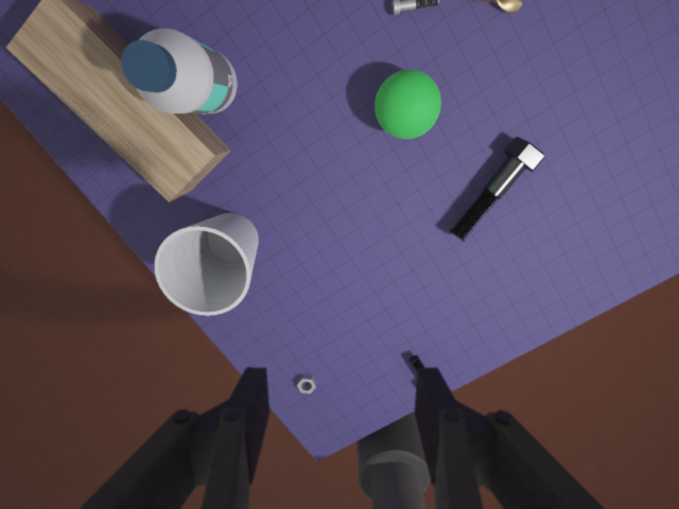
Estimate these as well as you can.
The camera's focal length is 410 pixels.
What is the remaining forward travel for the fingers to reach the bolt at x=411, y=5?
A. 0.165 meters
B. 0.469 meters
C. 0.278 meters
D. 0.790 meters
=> C
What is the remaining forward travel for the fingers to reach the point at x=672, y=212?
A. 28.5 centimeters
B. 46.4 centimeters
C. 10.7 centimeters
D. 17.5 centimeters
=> A
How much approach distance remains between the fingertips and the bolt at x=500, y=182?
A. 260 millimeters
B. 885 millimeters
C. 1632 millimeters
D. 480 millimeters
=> A
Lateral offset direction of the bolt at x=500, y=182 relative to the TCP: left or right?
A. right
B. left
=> A
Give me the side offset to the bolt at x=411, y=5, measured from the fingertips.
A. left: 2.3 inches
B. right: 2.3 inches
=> B
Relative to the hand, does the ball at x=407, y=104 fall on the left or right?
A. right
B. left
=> A
